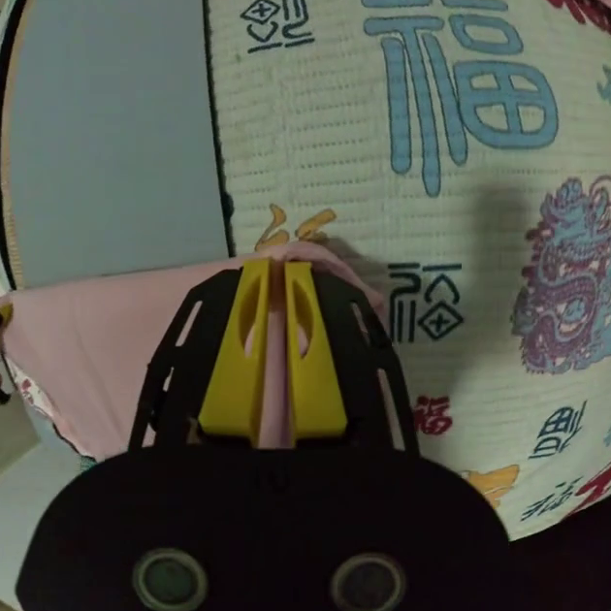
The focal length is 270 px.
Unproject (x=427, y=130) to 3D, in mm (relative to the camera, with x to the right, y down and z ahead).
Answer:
(76, -101, 134)

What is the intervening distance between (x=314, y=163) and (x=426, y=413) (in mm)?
207

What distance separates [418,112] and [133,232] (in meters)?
0.239

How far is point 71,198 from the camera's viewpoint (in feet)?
0.681

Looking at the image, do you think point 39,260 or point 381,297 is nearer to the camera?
point 381,297

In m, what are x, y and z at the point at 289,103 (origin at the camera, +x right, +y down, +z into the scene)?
(-0.007, -0.128, 0.144)

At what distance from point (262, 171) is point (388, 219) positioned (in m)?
0.088

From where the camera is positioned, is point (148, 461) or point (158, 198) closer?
point (148, 461)

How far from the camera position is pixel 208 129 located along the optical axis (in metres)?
0.157

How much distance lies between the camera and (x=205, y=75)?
5.58 inches

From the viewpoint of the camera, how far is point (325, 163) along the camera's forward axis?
0.155 meters

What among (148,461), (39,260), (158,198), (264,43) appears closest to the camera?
(148,461)

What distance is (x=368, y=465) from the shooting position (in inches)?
2.07

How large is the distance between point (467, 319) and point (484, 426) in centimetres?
10.8

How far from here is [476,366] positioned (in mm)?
181

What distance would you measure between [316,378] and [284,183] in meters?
0.135

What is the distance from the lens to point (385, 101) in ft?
0.435

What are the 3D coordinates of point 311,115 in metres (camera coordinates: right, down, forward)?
(0.007, -0.118, 0.145)

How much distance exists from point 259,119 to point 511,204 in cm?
17.4

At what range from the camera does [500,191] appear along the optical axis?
13.7 cm

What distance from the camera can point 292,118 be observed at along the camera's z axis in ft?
0.484

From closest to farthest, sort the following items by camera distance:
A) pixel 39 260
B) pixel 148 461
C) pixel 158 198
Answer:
pixel 148 461, pixel 158 198, pixel 39 260
